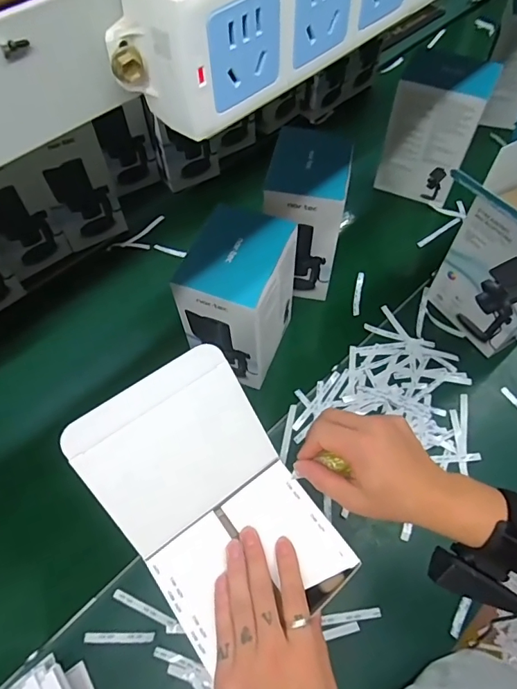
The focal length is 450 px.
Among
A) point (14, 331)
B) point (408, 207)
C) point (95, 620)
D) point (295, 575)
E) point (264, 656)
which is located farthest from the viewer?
point (408, 207)

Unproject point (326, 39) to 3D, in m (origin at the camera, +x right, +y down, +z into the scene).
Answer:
(0.029, -0.128, 0.189)

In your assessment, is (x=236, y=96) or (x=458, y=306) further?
(x=458, y=306)

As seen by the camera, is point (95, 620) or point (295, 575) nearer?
point (295, 575)

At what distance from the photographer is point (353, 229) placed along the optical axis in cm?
110.2

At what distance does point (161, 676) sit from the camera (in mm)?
528

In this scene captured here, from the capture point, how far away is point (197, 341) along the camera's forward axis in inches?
26.24

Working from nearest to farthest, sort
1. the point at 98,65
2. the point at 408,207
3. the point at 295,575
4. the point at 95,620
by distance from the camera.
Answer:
1. the point at 98,65
2. the point at 295,575
3. the point at 95,620
4. the point at 408,207

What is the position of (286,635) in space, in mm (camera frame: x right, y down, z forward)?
(21, 223, 344)

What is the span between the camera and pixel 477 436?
0.66 meters

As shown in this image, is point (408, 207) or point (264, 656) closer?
point (264, 656)

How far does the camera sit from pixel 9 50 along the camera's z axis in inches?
5.44

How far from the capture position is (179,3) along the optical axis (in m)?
0.14

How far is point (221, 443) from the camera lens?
15.99 inches

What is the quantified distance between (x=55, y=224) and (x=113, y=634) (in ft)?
2.13

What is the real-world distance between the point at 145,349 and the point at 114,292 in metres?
0.14

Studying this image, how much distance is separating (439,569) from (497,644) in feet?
3.48

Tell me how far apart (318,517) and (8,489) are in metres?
0.51

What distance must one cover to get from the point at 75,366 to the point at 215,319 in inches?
13.89

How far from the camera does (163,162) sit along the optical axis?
0.90m

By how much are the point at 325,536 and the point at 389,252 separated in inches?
33.42

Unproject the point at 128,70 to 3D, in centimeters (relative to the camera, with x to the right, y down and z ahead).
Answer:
(-4.6, -9.7, 15.9)

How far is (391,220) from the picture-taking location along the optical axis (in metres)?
1.06
